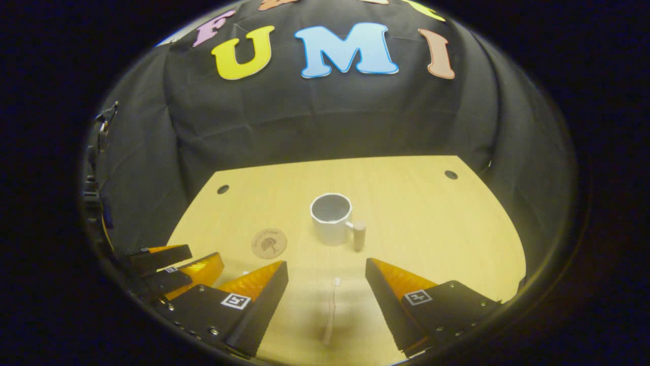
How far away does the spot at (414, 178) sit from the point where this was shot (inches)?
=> 18.0 in from the camera.
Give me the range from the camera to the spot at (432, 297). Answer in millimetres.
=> Roughly 61 mm.
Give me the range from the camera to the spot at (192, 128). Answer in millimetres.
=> That's 634 mm.
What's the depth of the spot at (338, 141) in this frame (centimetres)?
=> About 64.2 cm.
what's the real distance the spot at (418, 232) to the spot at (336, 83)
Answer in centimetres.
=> The distance is about 60.1 cm.
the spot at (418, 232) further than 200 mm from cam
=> yep
